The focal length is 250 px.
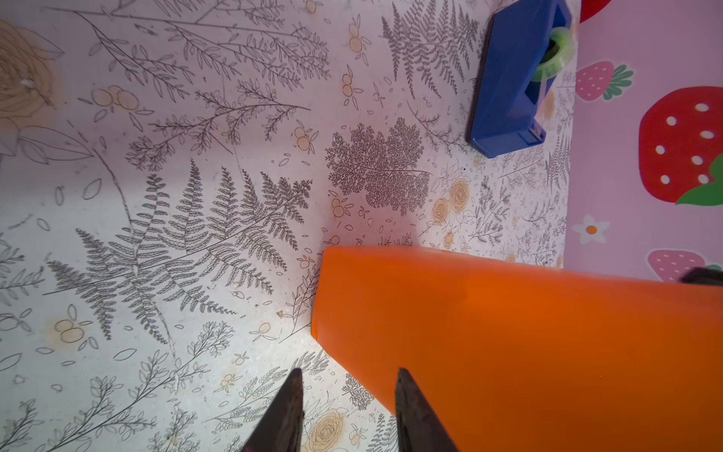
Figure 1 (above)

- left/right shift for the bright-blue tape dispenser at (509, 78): Right: 18cm
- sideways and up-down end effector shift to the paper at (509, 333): Right: 6cm / up: 1cm
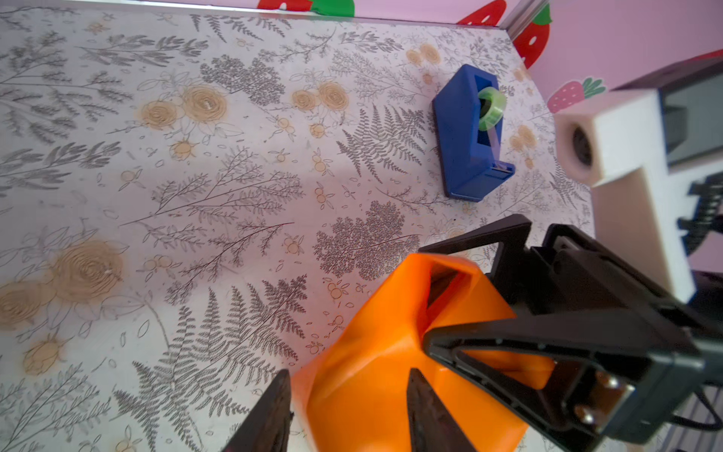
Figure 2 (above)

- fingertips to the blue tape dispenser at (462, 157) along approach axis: 27cm
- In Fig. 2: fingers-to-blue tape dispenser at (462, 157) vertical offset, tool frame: Up: 3cm
